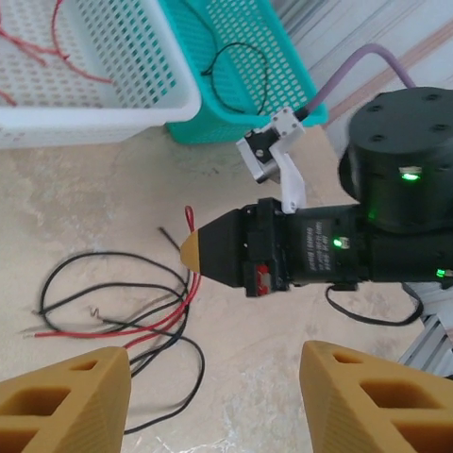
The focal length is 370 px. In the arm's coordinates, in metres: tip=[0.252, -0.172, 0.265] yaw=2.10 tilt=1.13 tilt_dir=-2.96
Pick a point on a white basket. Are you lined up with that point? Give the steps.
White basket: at (119, 40)
Going straight down, the gripper lands at: (9, 416)
Gap right in the image ~ -0.001 m
Gap up in the image ~ 0.382 m
Image right, in the arm's axes = (cos(yaw), sin(yaw)) = (cos(2.10), sin(2.10)) = (-0.505, 0.863)
Image up, in the arm's axes = (-sin(yaw), cos(yaw)) = (-0.863, -0.505)
Move = gap right * image right + gap up * image up = -0.001 * (-0.505, 0.863) + 0.382 * (-0.863, -0.505) = (-0.329, -0.194) m
New position = tip + move = (0.252, -0.172) + (-0.329, -0.194) = (-0.077, -0.366) m
Length of the move = sqrt((-0.329)**2 + (-0.194)**2) = 0.382 m
Lined up (within 0.02 m)? 0.382 >= 0.02, so no
